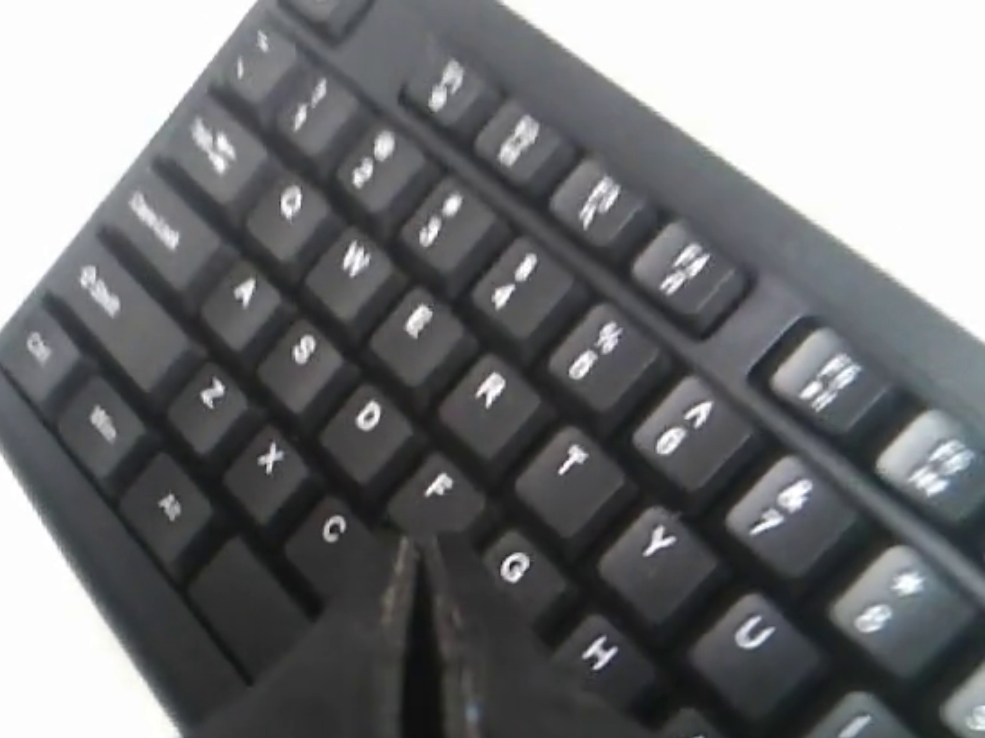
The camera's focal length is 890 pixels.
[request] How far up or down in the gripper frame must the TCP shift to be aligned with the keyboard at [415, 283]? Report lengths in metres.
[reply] 0.035 metres up
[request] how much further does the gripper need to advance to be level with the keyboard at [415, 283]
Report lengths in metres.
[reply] 0.065 metres
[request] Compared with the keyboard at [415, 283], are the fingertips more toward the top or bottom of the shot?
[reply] bottom
